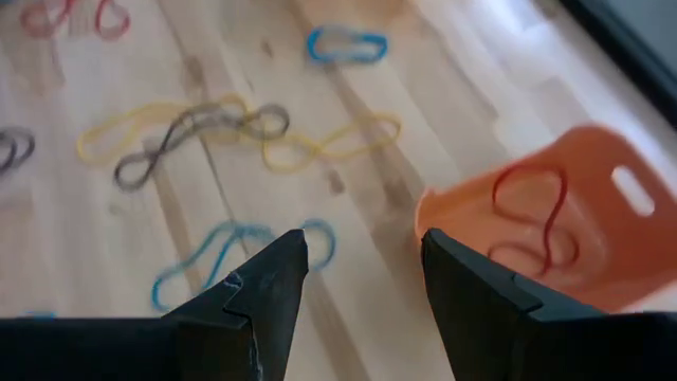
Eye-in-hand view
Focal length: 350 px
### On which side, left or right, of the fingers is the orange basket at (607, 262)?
To line up with the orange basket at (607, 262), the gripper must shift right.

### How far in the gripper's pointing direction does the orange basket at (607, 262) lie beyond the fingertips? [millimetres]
The orange basket at (607, 262) lies ahead of the gripper tips, along the gripper axis, by 107 mm.

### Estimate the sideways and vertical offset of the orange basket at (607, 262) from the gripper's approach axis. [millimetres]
The sideways and vertical offset from the gripper's axis to the orange basket at (607, 262) is 177 mm right and 76 mm down.

